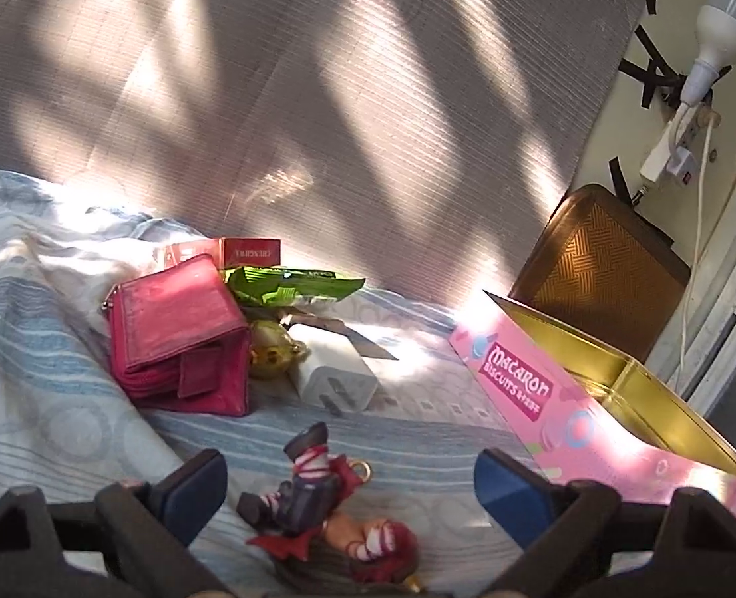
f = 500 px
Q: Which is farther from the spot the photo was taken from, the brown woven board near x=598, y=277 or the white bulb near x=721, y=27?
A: The brown woven board
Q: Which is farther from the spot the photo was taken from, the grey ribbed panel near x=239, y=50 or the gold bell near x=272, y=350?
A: The grey ribbed panel
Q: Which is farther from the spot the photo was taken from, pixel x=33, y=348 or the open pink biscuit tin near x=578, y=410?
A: The open pink biscuit tin near x=578, y=410
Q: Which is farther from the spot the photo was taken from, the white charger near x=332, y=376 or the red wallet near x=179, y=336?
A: The white charger
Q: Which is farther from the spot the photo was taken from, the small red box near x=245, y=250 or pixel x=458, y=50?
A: Pixel x=458, y=50
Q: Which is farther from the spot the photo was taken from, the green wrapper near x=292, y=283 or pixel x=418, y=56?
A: Pixel x=418, y=56
